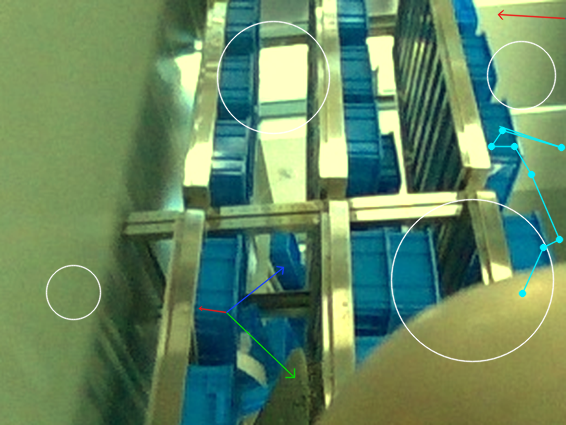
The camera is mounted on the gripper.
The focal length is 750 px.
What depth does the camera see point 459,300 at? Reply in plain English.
From the lens, point 459,300 is about 9.0cm away.
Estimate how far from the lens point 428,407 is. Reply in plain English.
Relative to the camera, point 428,407 sits at a depth of 7.9cm.
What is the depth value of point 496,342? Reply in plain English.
The camera is separated from point 496,342 by 8.2cm.
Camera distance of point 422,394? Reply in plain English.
In this image, the depth of point 422,394 is roughly 8.0cm.
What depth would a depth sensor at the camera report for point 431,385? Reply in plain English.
The distance between the lens and point 431,385 is 8.1cm.
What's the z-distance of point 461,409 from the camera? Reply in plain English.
From where the picture was taken, point 461,409 is about 7.7cm away.
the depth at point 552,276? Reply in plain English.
Point 552,276 appears at a camera distance of 8.8cm.
